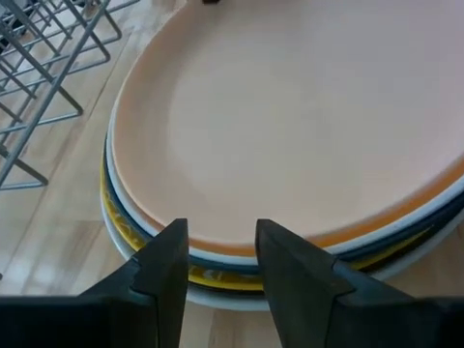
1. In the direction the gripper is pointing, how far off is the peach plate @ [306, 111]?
6.7 centimeters.
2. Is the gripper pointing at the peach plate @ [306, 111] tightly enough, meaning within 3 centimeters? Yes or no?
No.
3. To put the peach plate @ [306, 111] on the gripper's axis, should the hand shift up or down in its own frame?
Up.
